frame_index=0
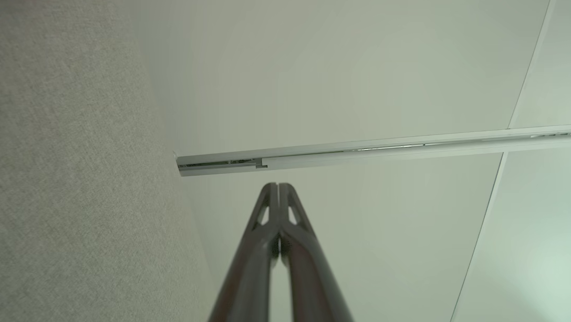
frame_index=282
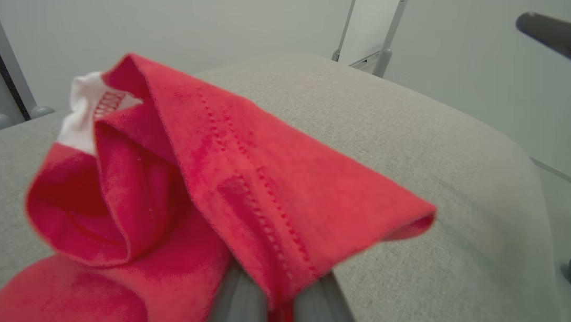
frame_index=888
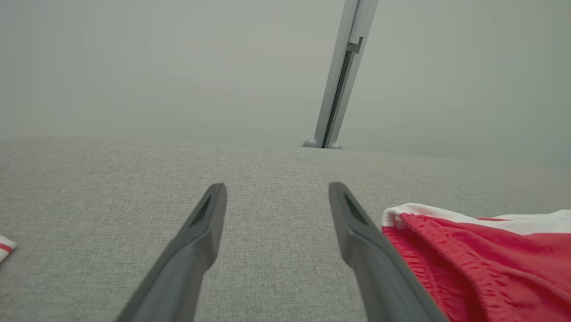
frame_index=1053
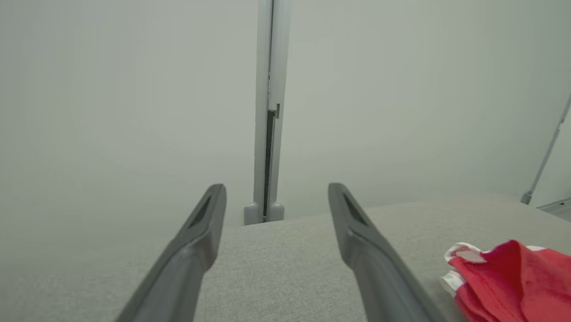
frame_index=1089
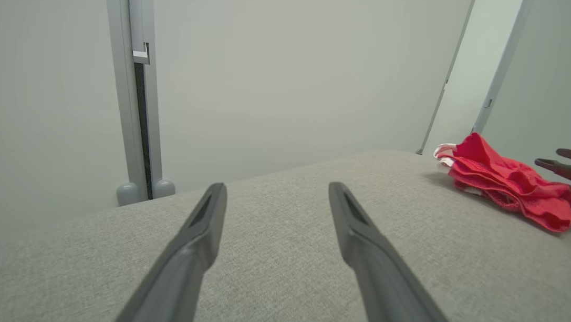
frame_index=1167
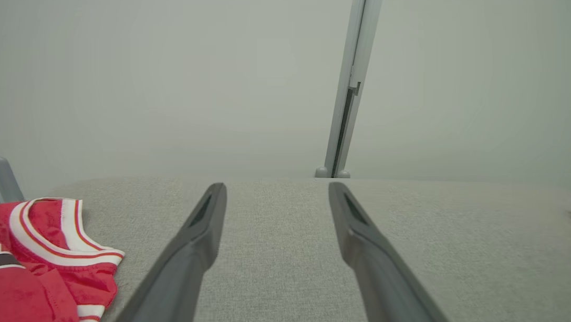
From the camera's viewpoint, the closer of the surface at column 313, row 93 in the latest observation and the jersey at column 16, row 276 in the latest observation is the jersey at column 16, row 276 in the latest observation.
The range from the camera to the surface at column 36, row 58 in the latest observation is 61.5 centimetres.
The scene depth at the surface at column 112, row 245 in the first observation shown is 22.4 centimetres.
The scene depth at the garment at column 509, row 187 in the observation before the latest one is 32.1 centimetres.
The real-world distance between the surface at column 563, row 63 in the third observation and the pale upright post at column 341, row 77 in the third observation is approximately 59.8 centimetres.
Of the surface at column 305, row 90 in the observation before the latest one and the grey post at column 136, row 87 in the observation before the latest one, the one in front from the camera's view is the grey post at column 136, row 87 in the observation before the latest one.
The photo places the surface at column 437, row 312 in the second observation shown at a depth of 17.0 centimetres.
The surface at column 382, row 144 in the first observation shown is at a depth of 78.7 centimetres.
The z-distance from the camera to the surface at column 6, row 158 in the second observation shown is 18.4 centimetres.
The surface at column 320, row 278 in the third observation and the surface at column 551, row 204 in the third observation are 36.3 centimetres apart.
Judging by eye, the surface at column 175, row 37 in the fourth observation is 51.4 centimetres from the camera.
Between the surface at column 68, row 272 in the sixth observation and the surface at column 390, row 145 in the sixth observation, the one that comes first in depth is the surface at column 68, row 272 in the sixth observation.
